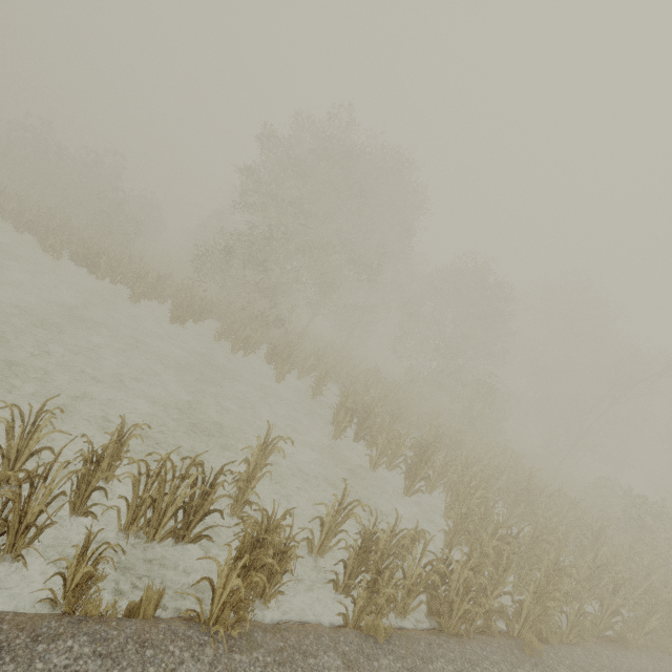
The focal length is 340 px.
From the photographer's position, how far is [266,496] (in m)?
8.30

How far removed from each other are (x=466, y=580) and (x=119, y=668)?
5999 millimetres

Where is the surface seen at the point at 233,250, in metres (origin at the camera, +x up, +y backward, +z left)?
(4.41, -17.30, 5.27)

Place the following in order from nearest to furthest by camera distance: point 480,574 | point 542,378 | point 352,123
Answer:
point 480,574, point 352,123, point 542,378

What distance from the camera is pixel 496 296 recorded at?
944 inches

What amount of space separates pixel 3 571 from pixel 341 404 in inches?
411

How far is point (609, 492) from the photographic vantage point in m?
20.0

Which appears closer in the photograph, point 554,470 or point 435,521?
point 435,521

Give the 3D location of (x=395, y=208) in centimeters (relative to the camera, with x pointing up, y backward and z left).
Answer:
(876, -2308, -407)

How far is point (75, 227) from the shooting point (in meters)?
20.6

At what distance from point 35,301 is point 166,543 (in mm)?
11671

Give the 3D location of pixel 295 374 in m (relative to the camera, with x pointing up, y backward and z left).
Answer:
(-2.13, -18.66, 2.24)

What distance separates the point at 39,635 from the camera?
3.37 meters

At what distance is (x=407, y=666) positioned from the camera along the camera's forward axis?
4863 millimetres

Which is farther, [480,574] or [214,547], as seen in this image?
[480,574]

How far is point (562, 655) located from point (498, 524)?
8.14ft

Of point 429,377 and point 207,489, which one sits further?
point 429,377

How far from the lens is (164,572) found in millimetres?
5438

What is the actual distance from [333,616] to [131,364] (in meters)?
9.65

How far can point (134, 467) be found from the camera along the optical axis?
725 centimetres

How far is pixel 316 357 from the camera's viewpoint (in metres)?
19.2

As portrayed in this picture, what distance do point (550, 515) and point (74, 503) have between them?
43.5 feet

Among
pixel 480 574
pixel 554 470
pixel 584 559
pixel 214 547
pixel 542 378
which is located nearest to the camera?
pixel 214 547
